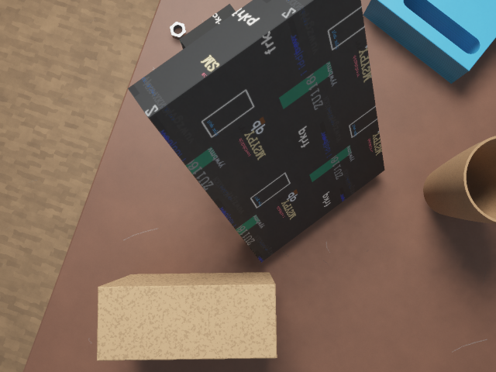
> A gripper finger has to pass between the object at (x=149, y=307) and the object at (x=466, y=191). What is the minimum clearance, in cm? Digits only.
17.7
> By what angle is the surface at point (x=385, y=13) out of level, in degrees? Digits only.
90
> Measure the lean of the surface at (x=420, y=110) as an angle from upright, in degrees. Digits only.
90
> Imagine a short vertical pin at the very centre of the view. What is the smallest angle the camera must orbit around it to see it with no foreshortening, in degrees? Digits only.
85
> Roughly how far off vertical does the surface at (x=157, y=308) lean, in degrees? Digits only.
90
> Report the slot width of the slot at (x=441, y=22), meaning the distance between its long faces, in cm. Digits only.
2.0
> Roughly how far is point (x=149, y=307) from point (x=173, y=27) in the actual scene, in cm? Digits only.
30.8
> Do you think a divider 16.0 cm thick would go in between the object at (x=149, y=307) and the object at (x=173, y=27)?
yes
